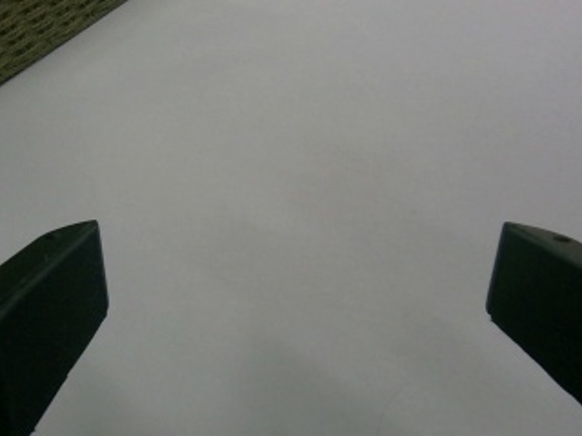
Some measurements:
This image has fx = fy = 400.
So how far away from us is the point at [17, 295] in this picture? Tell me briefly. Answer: It's 5.9 centimetres away.
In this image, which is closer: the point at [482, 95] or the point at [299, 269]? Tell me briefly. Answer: I'd say the point at [299, 269].
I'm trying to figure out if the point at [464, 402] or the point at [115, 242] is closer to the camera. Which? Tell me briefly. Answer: The point at [464, 402], it seems.
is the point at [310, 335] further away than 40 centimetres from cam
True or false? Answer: false
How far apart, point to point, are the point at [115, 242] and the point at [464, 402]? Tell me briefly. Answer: Roughly 20.6 centimetres.
